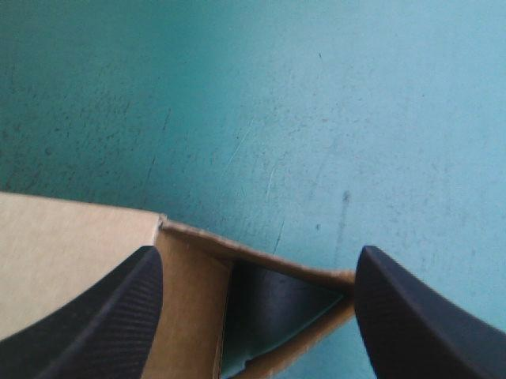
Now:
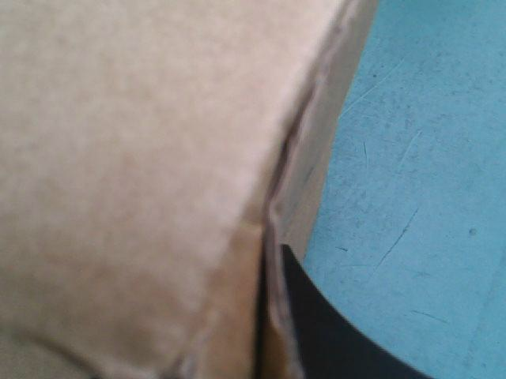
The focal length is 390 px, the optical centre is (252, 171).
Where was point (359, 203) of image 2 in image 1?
[247, 230]
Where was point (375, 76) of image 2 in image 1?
[237, 137]
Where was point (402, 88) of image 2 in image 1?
[256, 141]
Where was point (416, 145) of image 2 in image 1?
[273, 179]
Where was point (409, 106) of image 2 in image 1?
[264, 152]
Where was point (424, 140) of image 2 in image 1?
[278, 174]
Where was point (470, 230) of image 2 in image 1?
[317, 225]
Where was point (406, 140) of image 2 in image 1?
[267, 177]
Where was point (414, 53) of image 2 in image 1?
[259, 112]
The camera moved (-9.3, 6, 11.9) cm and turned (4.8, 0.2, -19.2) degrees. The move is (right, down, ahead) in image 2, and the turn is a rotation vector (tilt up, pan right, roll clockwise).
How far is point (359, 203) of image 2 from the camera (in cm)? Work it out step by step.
Match in image 1: (247, 230)
Lens distortion: small
With the camera's turn undone = (247, 230) rotated by (-4.8, -0.2, 19.2) degrees = (221, 258)
Parallax in x = 221 - 359 = -138 px
Pixels from centre = 221 - 252 = -31 px
Depth = (focal length * move right - pixels from centre * move ahead) / parallax = (390 * (-9.3) - (-31) * 11.9) / (-138) = (-3627 - (-368.9)) / (-138) = -3258.1 / (-138) = 23.6 cm
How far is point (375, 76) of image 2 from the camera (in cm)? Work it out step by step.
Match in image 1: (237, 137)
Lens distortion: small
With the camera's turn undone = (237, 137) rotated by (-4.8, -0.2, 19.2) degrees = (242, 166)
Parallax in x = 242 - 375 = -133 px
Pixels from centre = 242 - 252 = -10 px
Depth = (focal length * move right - pixels from centre * move ahead) / parallax = (390 * (-9.3) - (-10) * 11.9) / (-133) = (-3627 - (-119)) / (-133) = -3508 / (-133) = 26.4 cm
